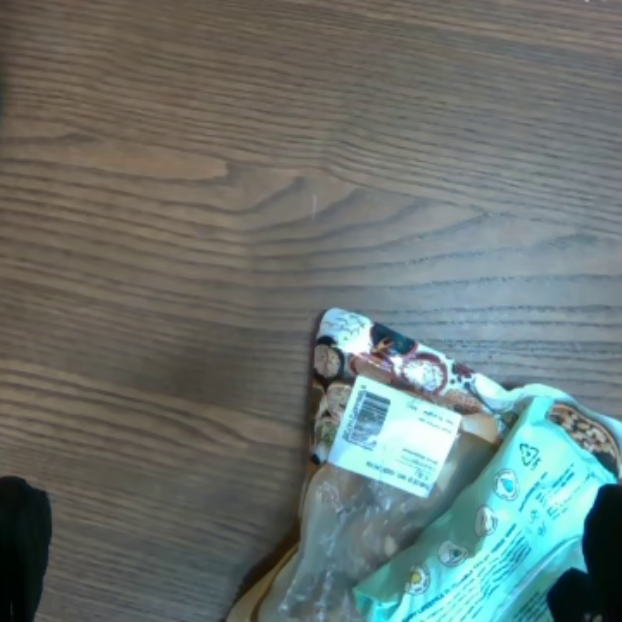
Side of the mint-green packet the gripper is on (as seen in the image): left
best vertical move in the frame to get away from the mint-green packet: up
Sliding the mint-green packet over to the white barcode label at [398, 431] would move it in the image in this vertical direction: up.
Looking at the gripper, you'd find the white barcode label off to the right in this shot.
